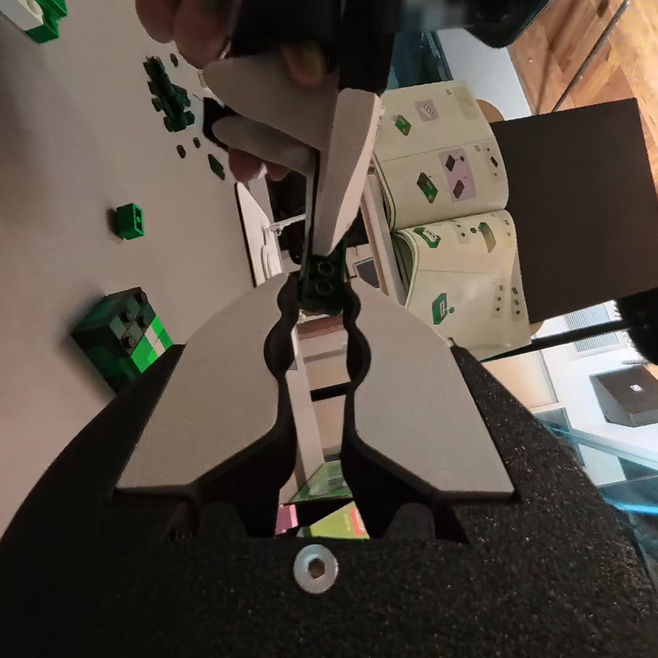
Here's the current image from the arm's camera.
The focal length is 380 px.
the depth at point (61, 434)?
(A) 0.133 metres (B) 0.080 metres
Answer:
A
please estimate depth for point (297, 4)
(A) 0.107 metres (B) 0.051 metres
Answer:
A
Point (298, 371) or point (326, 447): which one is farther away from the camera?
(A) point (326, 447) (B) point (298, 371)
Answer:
A
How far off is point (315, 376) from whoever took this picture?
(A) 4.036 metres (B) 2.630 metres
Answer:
A
